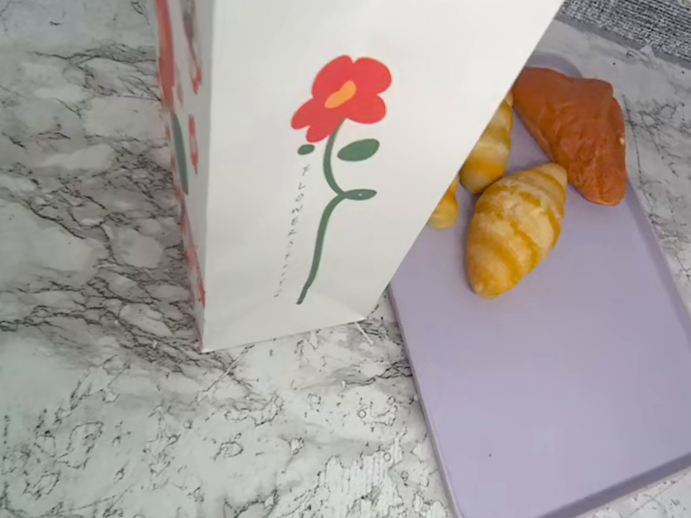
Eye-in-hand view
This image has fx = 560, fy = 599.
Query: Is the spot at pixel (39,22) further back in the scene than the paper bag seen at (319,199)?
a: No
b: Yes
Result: b: Yes
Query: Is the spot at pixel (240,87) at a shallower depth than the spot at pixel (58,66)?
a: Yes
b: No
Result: a: Yes
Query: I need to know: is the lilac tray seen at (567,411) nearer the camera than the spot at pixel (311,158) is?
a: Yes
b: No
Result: b: No
